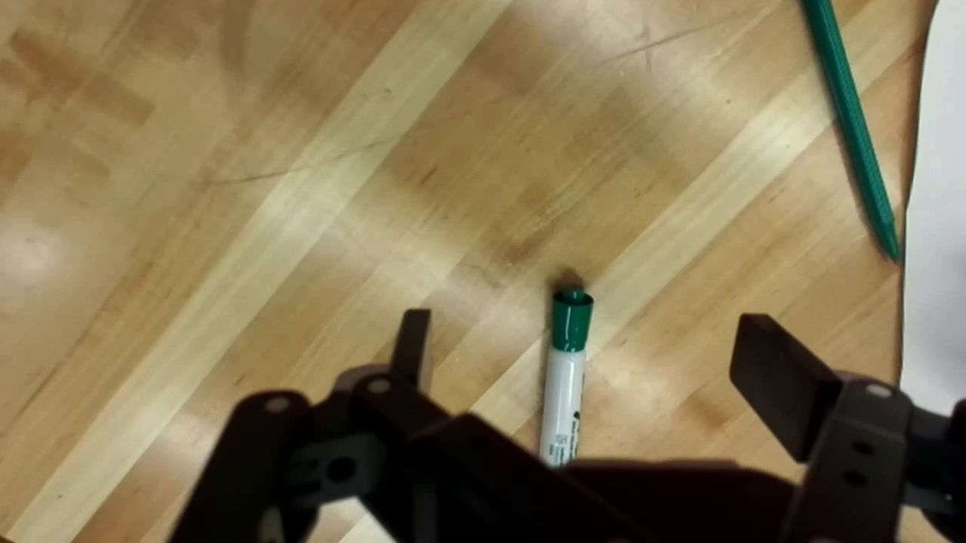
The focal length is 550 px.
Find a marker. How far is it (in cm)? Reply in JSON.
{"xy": [564, 392], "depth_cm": 25.3}
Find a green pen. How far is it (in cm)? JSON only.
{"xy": [853, 128], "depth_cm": 22.7}
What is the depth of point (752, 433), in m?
0.286
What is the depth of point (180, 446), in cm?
26.6
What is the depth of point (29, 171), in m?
0.220
